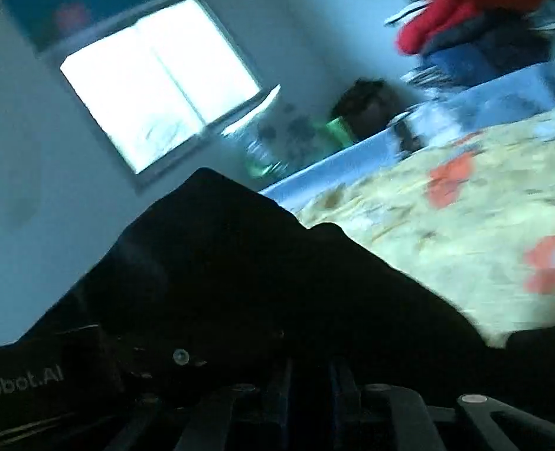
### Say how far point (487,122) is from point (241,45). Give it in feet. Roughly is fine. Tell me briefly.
Just about 7ft.

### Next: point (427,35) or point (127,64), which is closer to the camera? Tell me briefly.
point (427,35)

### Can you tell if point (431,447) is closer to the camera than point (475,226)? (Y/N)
Y

